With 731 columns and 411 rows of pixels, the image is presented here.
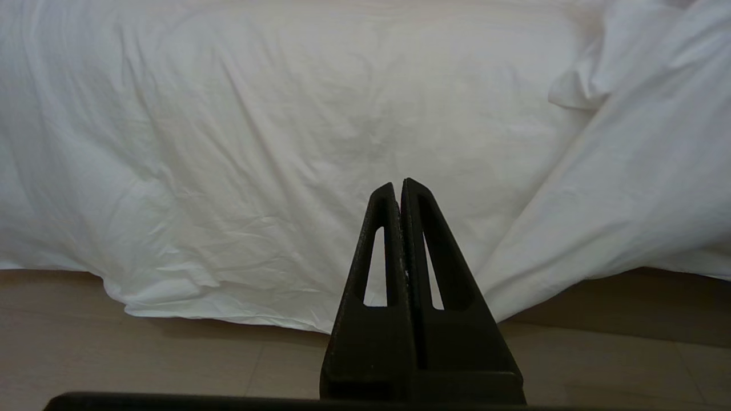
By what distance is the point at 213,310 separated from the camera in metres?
0.594

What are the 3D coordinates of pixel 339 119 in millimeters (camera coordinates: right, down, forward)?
(-34, -117, 470)

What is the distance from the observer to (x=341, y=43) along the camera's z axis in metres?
0.482

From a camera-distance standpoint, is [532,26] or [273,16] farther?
[273,16]

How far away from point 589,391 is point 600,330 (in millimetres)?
137

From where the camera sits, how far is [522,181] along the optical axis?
43.7cm

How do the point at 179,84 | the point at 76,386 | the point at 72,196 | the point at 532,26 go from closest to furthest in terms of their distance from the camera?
the point at 532,26, the point at 179,84, the point at 72,196, the point at 76,386

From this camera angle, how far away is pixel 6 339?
0.783 metres

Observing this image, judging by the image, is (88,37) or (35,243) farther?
(35,243)

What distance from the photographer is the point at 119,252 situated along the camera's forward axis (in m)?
0.565

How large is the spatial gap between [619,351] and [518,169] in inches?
23.28

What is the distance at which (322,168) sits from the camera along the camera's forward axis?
0.480 metres

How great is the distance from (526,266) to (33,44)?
2.393 feet

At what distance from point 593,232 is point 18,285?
1182mm

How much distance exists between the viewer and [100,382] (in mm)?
712

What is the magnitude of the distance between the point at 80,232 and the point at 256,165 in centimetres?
34.9

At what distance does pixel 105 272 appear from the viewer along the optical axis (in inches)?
24.55

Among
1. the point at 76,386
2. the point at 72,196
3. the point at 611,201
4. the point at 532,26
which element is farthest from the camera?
the point at 76,386

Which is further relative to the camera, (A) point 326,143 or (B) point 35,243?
(B) point 35,243

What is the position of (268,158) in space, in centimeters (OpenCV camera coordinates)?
(-12.7, -6.8, 48.1)

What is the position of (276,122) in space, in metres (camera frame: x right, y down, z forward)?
(-0.115, -0.114, 0.473)

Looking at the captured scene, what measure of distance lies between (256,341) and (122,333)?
29.7cm

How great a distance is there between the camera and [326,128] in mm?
472
